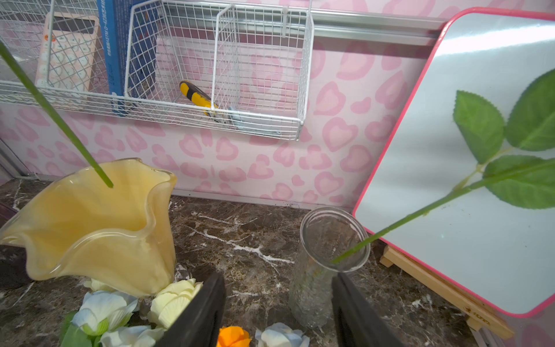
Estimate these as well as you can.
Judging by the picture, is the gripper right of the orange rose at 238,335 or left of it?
right
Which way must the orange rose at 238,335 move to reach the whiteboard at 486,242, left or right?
right
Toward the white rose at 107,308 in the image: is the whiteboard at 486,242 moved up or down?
down
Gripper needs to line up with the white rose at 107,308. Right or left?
left
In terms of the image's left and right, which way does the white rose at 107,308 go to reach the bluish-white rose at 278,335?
right
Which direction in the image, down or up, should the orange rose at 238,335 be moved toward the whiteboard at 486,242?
up
